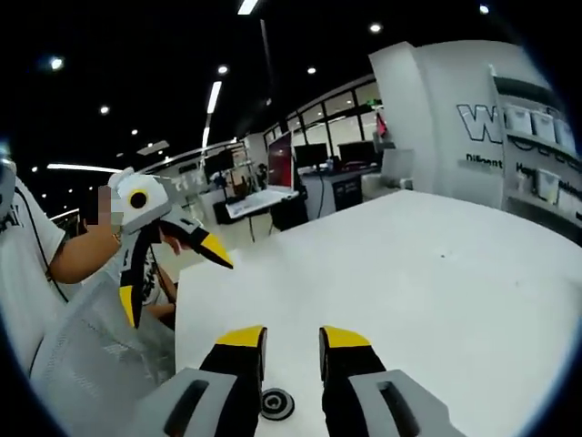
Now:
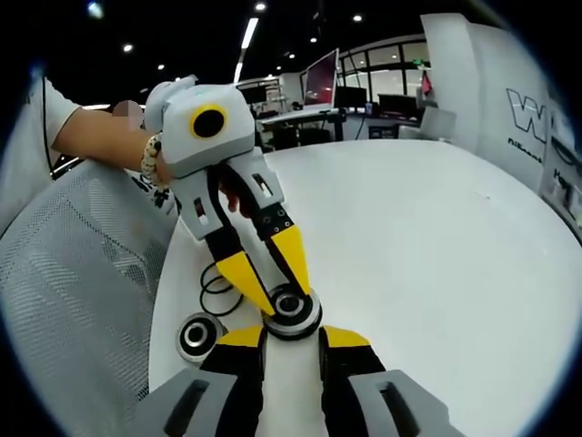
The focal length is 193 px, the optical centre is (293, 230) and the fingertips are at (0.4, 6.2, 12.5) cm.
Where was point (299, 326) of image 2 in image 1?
[280, 414]
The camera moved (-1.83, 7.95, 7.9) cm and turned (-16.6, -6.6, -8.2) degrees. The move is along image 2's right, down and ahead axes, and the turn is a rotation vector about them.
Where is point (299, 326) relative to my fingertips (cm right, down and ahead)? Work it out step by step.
Match in image 1: (280, 414)
Lens distortion: too large to triangulate
Depth by eye: about 11.3 cm
Right of the camera: about 0.4 cm
Down from the camera: about 6.1 cm
Offset = (right, down, depth) - fingertips = (0.4, 6.1, 11.3) - (0.4, 6.2, 12.5) = (0.0, -0.1, -1.2) cm
Would the fingertips close on that exact spot? yes
